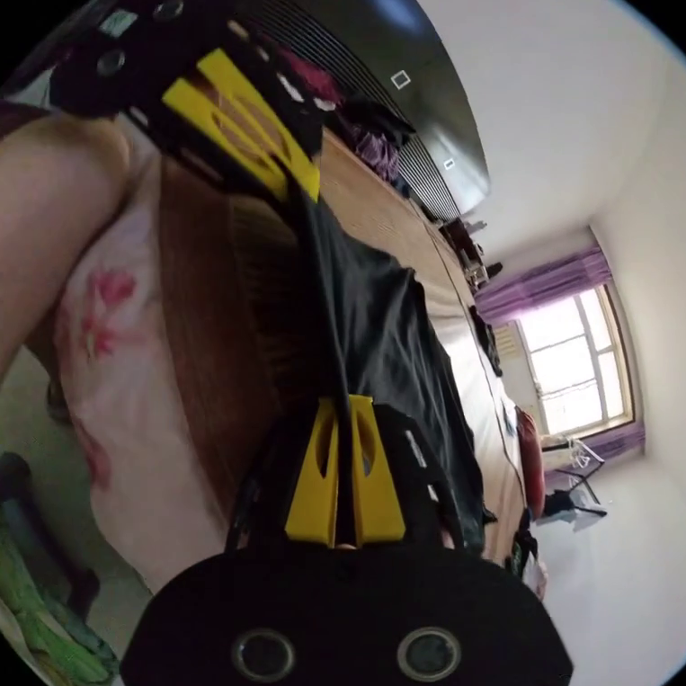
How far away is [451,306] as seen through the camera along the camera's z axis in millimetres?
1390

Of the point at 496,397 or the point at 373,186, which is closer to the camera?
the point at 373,186

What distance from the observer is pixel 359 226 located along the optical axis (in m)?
0.73

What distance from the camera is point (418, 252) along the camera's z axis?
1.23 meters

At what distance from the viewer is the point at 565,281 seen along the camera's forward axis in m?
4.85

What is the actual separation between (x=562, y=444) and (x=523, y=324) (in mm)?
3202

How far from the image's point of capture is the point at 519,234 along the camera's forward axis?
4.30 meters

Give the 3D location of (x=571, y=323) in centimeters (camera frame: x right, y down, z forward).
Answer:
(593.5, -68.6, 506.1)

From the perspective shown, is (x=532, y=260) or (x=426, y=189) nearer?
(x=426, y=189)

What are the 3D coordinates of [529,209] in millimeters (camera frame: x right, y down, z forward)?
(3123, -2359, 3341)

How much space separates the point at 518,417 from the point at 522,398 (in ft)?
15.11

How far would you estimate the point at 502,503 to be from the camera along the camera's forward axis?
1.00m

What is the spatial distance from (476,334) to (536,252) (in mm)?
5653

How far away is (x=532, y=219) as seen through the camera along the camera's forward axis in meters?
3.73

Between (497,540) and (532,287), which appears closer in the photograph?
(497,540)

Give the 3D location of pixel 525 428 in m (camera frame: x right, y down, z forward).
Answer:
(1.831, 0.805, 2.056)

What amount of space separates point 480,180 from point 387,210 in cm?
241.6

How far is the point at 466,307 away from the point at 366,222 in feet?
4.61

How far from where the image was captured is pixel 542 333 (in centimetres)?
550.4

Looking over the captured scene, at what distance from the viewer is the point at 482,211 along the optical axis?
326.5 cm

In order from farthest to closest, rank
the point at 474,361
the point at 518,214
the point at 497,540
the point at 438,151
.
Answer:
the point at 518,214 > the point at 438,151 > the point at 474,361 > the point at 497,540

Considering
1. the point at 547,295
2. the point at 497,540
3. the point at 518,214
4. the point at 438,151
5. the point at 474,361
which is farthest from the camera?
the point at 547,295

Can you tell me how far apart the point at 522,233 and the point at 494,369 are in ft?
13.00
